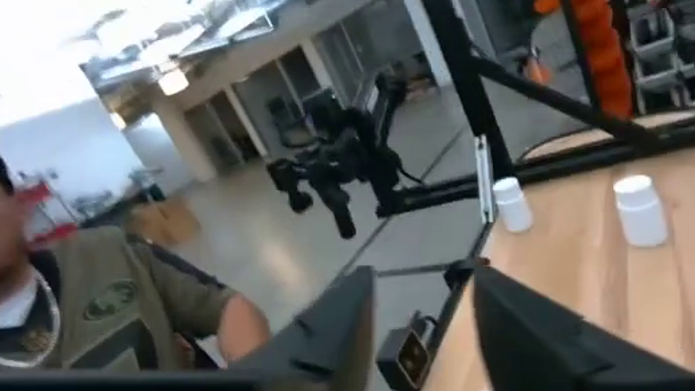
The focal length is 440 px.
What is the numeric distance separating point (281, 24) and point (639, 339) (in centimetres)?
515.5

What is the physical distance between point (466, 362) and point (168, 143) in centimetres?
528.5

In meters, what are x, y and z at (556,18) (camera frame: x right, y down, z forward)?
(1.004, -0.852, 2.028)

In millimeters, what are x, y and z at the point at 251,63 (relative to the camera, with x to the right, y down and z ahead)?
(-1108, -1529, 5174)

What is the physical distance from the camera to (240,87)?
17.224 ft

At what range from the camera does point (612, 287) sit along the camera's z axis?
15.86 inches

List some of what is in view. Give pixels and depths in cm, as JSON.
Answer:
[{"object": "person", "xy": [43, 315], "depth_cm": 56.8}]

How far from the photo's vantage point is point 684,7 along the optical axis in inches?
16.04

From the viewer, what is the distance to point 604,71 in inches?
78.05

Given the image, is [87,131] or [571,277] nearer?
[571,277]

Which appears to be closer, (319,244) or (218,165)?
(319,244)

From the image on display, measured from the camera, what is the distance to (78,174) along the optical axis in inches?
176.91

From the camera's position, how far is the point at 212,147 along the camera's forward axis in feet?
17.893

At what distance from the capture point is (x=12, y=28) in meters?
4.164

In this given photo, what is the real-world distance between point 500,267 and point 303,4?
16.108 ft

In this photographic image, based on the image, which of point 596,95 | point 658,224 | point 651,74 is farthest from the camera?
point 596,95

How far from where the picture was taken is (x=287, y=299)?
270.4 centimetres
